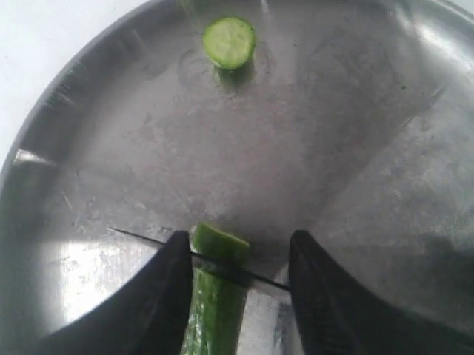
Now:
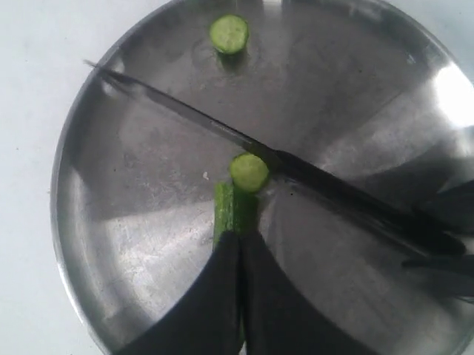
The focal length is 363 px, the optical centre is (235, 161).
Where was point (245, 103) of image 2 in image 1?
[249, 133]
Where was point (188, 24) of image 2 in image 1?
[174, 29]
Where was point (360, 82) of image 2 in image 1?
[403, 103]
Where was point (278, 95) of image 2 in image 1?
[293, 121]
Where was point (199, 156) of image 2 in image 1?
[187, 204]
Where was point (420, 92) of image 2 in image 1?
out of view
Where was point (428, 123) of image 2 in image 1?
out of view
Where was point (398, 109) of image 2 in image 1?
[456, 140]
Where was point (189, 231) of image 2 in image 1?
hidden
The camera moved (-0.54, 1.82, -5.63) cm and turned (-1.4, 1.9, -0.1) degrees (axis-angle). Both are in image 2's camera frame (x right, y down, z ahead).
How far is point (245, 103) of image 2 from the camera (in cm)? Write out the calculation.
In image 1: (249, 133)
Lens distortion: small
Without the rotation = (249, 133) rotated by (1.4, -1.9, 0.1) degrees = (237, 124)
Shift in y = 124 − 103 = 21 px
Pixels from centre = 124 − 161 = -37 px
Depth = (focal length × move down − pixels from centre × move ahead) ÷ shift = (363 × 1.82 − (-37) × (-5.63)) ÷ 21 = (660.66 − 208.31) ÷ 21 = 452.35 ÷ 21 = 21.5 cm
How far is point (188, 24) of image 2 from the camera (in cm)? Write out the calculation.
In image 1: (174, 29)
Lens distortion: small
Without the rotation = (174, 29) rotated by (1.4, -1.9, 0.1) degrees = (161, 18)
Shift in x = 161 − 188 = -27 px
Pixels from centre = 161 − 235 = -74 px
Depth = (focal length × move right − pixels from centre × move ahead) ÷ shift = (363 × (-0.54) − (-74) × (-5.63)) ÷ (-27) = (-196.02 − 416.62) ÷ (-27) = -612.64 ÷ (-27) = 22.7 cm
